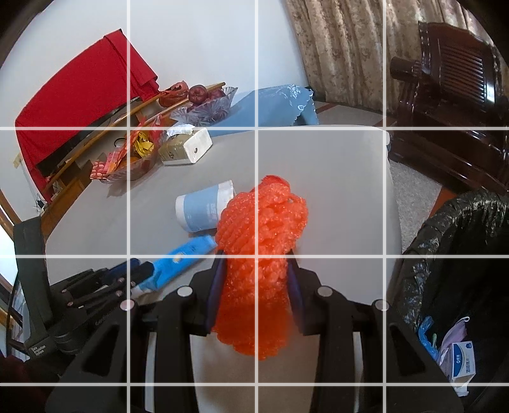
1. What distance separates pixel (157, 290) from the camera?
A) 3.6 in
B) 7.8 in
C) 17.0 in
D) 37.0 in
B) 7.8 in
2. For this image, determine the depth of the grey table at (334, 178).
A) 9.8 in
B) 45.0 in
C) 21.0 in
A) 9.8 in
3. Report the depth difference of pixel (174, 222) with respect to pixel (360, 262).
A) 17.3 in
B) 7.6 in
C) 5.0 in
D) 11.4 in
C) 5.0 in
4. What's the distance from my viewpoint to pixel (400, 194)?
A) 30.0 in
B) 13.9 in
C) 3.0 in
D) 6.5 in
A) 30.0 in
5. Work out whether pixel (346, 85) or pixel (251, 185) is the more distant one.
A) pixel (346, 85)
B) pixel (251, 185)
A) pixel (346, 85)
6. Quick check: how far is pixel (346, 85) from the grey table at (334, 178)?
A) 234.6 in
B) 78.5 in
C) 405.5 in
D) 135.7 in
B) 78.5 in
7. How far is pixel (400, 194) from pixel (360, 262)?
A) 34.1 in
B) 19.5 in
A) 34.1 in
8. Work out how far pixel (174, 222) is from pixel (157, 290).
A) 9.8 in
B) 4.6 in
B) 4.6 in
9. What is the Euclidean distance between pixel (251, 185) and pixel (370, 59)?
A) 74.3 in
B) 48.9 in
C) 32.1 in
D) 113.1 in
A) 74.3 in
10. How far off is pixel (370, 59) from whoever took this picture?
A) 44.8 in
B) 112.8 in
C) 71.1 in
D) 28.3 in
A) 44.8 in
